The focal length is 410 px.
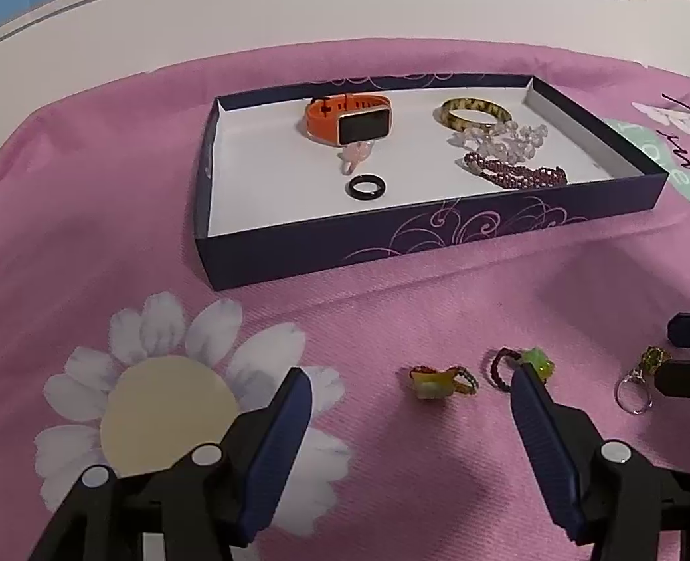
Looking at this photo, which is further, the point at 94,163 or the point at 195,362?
the point at 94,163

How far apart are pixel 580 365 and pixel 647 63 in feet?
1.896

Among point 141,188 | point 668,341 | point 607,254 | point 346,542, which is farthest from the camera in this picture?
point 141,188

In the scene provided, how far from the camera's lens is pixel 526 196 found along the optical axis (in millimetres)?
194

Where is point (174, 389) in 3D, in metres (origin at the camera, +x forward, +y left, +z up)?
(0.155, 0.072, -0.044)

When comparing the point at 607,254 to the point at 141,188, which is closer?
the point at 607,254

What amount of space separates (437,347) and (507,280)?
56 mm

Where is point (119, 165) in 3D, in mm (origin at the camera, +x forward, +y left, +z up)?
(290, 188, 90)

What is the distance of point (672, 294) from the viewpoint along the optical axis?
17.6 centimetres

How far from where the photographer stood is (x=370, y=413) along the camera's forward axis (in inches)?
5.80

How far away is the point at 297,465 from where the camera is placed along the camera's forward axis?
0.133m

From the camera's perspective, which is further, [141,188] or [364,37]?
[364,37]

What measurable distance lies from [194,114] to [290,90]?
10.9 centimetres

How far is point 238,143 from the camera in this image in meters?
0.295

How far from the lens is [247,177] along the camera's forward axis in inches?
10.24

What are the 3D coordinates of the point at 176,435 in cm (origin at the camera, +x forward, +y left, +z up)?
(14.1, 6.7, -5.9)

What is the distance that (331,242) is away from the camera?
0.619 feet

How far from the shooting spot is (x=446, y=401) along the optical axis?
14.8 cm

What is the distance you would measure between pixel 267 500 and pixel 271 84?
379 mm

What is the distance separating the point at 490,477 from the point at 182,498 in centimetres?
10.4

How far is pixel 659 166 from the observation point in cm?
21.7

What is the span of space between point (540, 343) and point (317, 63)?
337 millimetres

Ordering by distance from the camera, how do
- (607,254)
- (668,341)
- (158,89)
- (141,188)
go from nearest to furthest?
(668,341), (607,254), (141,188), (158,89)
